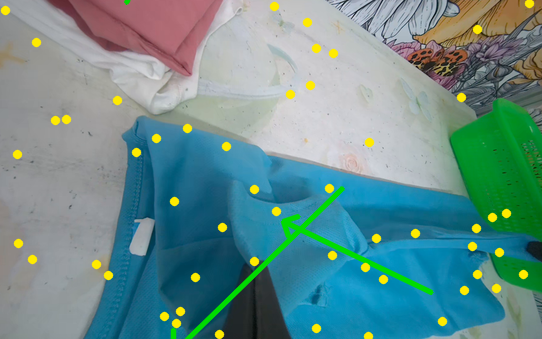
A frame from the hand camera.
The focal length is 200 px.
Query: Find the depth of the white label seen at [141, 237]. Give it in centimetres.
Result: About 15.5 centimeters
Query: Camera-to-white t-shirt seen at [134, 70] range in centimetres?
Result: About 17.1 centimeters
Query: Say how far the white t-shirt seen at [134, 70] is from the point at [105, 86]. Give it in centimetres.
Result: About 3.0 centimeters
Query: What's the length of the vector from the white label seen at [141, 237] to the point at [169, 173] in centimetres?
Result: About 5.1 centimeters
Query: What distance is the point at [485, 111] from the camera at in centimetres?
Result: About 70.7 centimeters
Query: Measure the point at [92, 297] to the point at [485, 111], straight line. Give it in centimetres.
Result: About 102.6 centimeters
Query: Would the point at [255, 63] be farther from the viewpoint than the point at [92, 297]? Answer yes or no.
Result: Yes
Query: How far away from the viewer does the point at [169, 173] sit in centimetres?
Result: About 15.9 centimeters
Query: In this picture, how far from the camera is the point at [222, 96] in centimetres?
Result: About 23.1 centimeters
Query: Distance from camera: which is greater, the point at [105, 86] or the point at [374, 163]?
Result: The point at [374, 163]
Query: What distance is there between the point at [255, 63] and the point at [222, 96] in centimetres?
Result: About 7.7 centimeters
